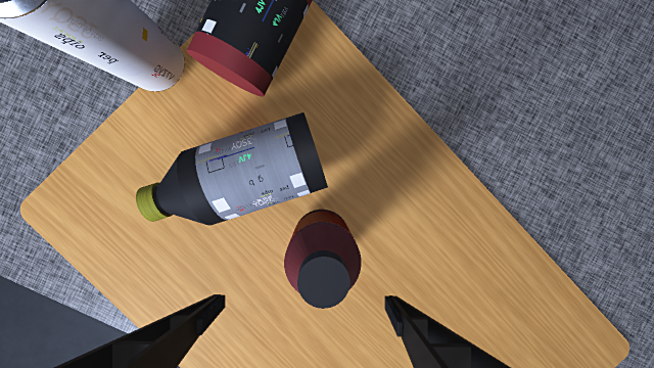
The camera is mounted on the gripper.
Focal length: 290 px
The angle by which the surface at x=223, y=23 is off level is 9 degrees.
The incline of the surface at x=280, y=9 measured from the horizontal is 45 degrees.
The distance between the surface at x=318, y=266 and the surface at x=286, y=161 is 81 millimetres.
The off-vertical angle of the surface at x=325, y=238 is 31 degrees.
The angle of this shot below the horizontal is 87 degrees.
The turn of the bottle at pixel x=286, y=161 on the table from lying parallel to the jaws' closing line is 18 degrees.
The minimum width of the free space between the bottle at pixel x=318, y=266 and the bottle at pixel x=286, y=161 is 19 millimetres.
